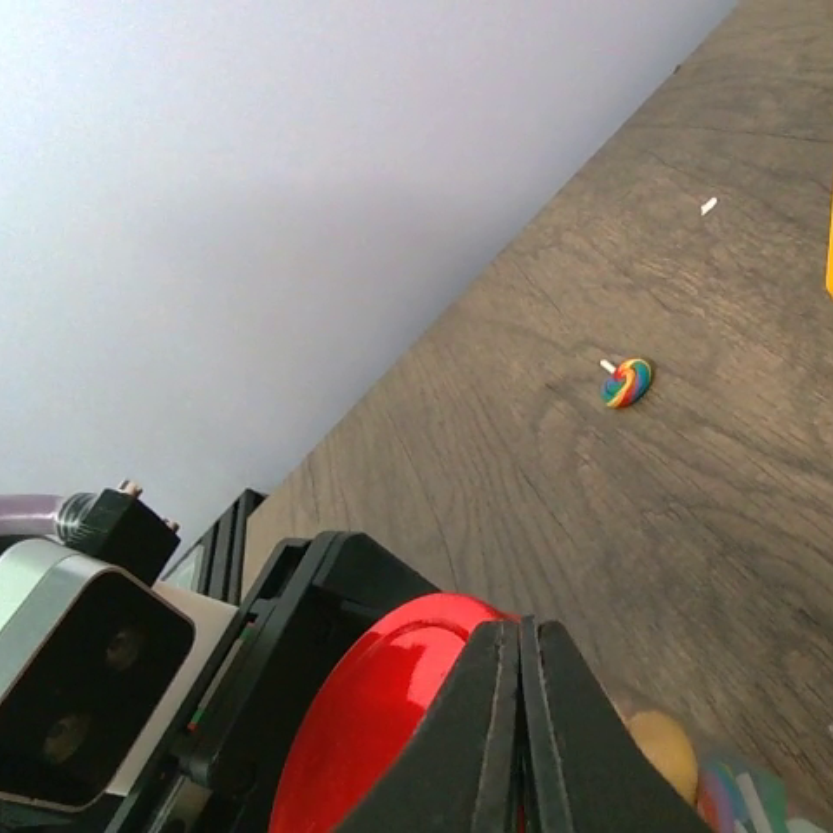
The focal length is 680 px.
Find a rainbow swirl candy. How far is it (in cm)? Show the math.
Position in the image: (632, 377)
Endpoints: (608, 407), (645, 361)
Size in pixels = √((645 - 608)² + (407 - 361)²) = 59 px
Real size ≈ 2.9 cm
Distance from the camera = focal length × real size / size in pixels = 680 × 2.9 / 59 = 33.4 cm
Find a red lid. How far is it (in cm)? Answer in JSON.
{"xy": [368, 707], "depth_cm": 12.3}
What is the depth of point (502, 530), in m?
0.338
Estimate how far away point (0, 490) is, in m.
0.598
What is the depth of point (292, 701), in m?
0.175
